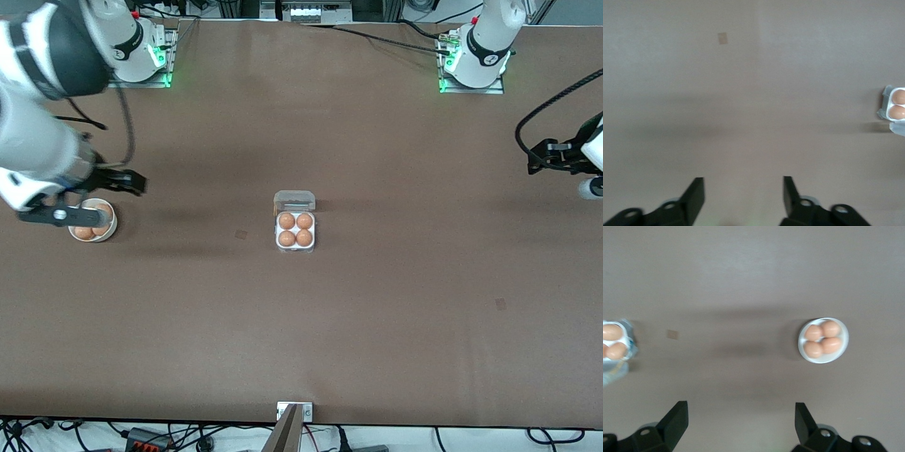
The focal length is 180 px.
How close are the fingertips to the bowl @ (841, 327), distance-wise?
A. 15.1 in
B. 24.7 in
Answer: A
